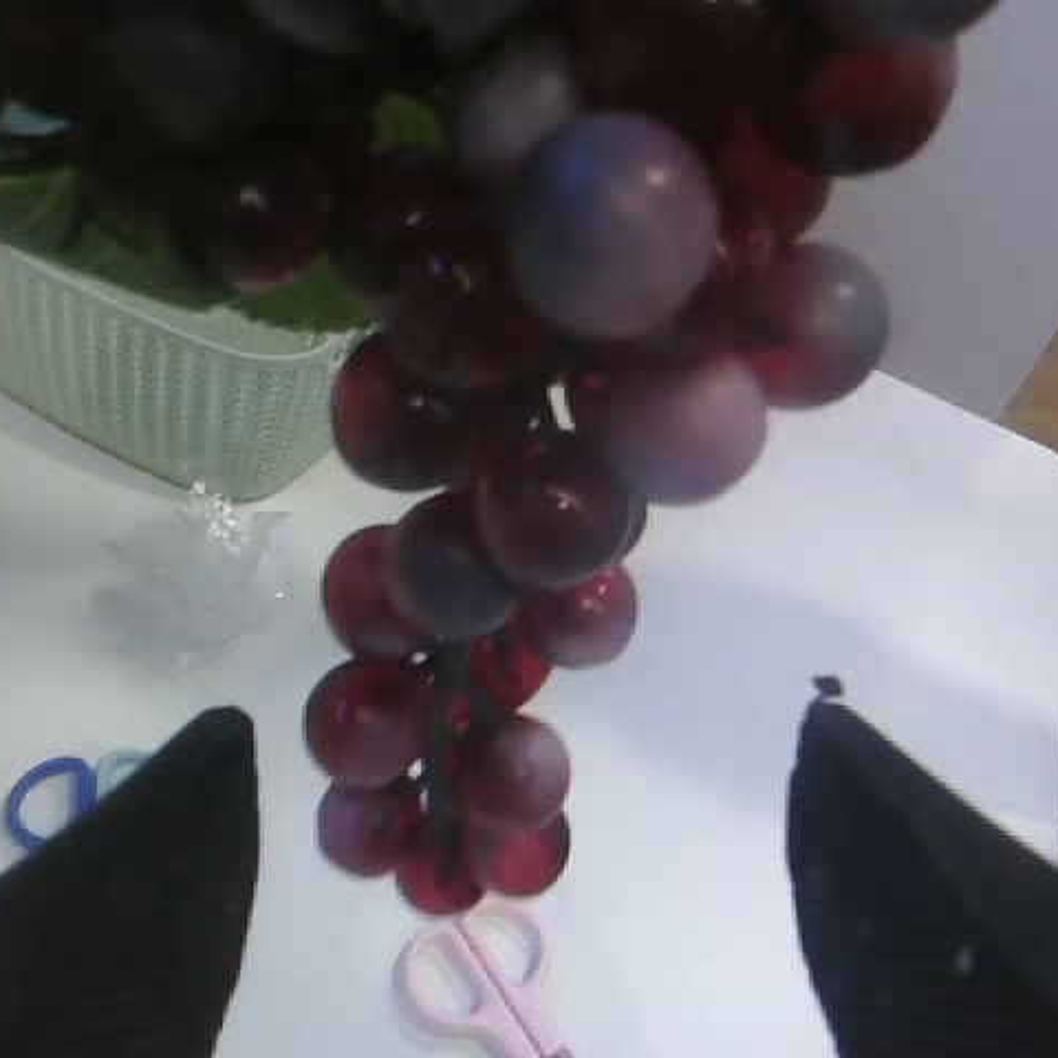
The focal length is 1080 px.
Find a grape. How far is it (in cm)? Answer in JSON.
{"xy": [616, 221], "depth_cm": 9.5}
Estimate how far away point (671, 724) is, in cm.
46.2
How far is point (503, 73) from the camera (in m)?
0.10
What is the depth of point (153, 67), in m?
0.11
